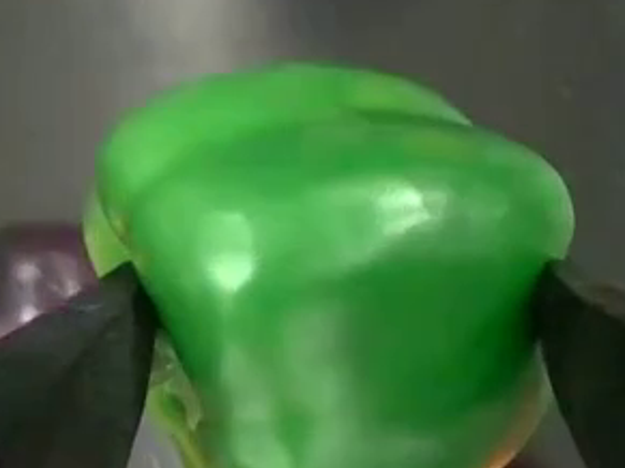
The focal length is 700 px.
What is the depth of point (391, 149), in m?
0.097
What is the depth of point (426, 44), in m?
0.274
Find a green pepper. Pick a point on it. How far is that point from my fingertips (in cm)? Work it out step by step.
Where the fingertips would meet: pixel (365, 301), depth ≈ 10.9 cm
Green pepper: pixel (336, 226), depth ≈ 9.0 cm
Forward = object depth - fingertip depth = 9.0 - 10.9 = -1.9 cm
Right of the fingertips ≈ -0.6 cm
Down from the fingertips ≈ -1.3 cm
Straight-line distance = √(forward² + right² + down²) = √((-1.9)² + (-0.6)² + (-1.3)²) = 2.4 cm
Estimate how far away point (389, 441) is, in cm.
9.3
